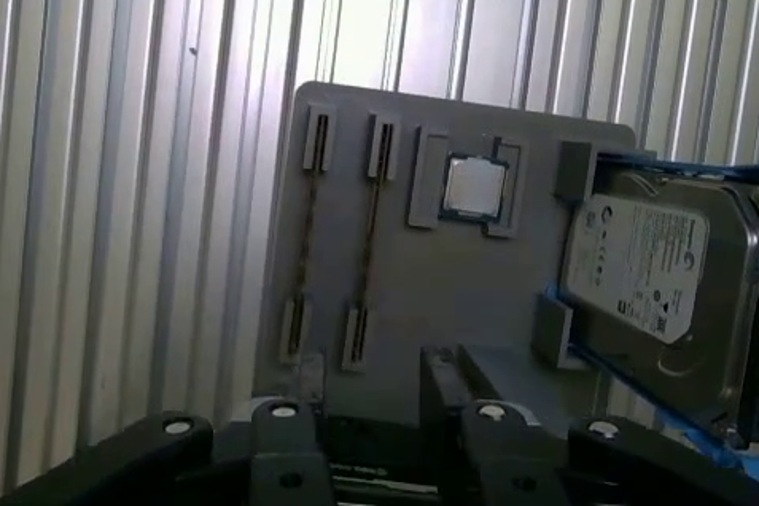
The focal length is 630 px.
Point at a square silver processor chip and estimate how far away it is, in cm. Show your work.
Pixel: (474, 185)
Opposite edges: (469, 216), (478, 157)
Size in the image = sqrt((478 - 469)^2 + (216 - 157)^2) = 60 px
Actual size: about 3.5 cm
Depth = focal length * actual size / size in the image = 630 * 3.5 / 60 = 36.8 cm
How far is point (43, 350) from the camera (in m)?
0.368
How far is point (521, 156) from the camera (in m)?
0.362
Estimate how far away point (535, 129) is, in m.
0.372
